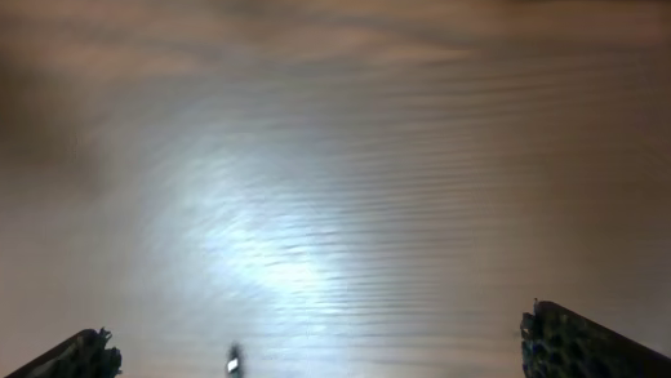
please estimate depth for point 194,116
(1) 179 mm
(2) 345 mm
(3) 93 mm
1
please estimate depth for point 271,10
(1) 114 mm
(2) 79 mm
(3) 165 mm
3
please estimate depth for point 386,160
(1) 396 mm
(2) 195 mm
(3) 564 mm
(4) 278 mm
2
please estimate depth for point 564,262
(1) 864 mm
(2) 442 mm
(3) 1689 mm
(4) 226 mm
4
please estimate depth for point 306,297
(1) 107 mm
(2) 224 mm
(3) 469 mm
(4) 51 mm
2
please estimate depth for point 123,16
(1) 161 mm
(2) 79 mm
1
